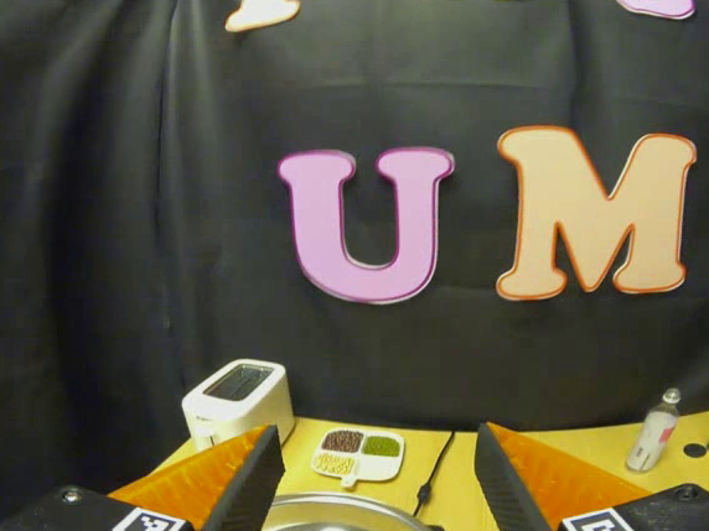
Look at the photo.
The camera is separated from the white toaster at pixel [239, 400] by 60.2 cm.
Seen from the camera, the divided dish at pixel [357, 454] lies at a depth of 64.6 cm.
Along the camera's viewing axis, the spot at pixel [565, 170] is 55.5 cm out.
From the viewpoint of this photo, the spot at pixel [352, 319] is 71.7 cm away.
